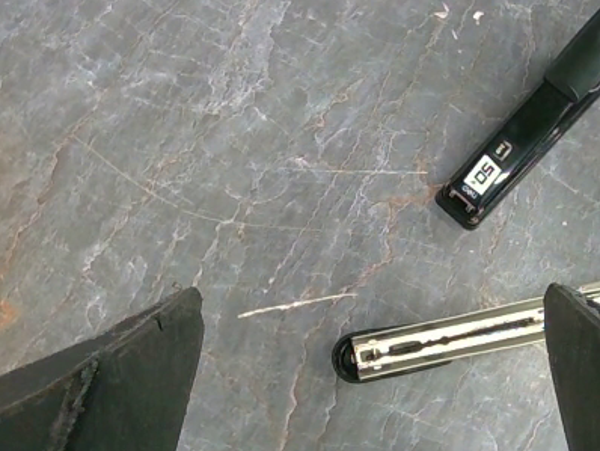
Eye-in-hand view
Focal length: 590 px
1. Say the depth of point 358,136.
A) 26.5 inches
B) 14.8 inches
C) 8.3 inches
B)
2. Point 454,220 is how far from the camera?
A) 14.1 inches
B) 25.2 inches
A)
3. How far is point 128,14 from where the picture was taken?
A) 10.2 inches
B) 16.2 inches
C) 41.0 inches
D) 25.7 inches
B)
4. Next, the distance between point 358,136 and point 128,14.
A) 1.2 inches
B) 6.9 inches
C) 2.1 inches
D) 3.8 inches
B)
